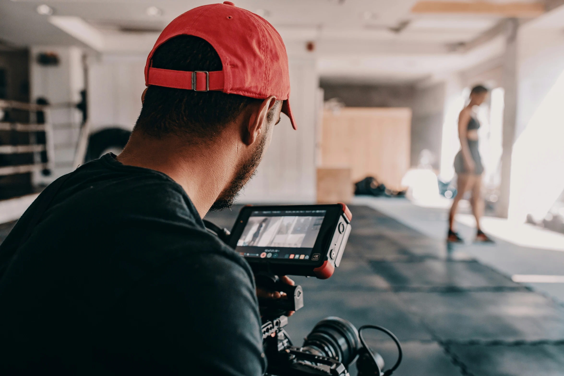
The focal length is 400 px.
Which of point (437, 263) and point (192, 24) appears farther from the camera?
point (437, 263)

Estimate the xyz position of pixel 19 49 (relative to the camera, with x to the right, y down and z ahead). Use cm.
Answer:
(-420, -222, 643)

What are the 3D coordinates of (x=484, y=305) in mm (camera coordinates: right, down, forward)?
(1079, 624, 2137)

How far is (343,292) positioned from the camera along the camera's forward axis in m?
2.33

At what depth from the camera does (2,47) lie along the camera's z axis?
20.6ft

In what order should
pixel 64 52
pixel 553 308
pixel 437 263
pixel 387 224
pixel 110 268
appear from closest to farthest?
pixel 110 268 < pixel 553 308 < pixel 437 263 < pixel 387 224 < pixel 64 52

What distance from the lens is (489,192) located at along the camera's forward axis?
6.21m

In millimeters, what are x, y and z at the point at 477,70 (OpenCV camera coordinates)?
(3499, -2101, 7195)

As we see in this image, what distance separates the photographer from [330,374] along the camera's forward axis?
722 mm

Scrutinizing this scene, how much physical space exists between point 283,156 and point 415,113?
180 inches

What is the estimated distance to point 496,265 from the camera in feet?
9.62

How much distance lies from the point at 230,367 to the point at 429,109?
30.7 ft

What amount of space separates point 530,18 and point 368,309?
4.65m

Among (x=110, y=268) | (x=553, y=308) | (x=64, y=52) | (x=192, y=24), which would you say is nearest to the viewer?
(x=110, y=268)

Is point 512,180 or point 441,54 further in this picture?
point 441,54

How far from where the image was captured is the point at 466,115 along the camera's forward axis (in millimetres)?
3555

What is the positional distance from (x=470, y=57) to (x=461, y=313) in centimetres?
599

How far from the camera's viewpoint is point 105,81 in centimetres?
650

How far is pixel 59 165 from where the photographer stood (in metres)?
6.45

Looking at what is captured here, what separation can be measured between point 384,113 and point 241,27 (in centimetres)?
871

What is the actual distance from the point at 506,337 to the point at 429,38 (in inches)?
223

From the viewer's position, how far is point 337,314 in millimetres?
2010

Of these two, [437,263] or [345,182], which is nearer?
[437,263]
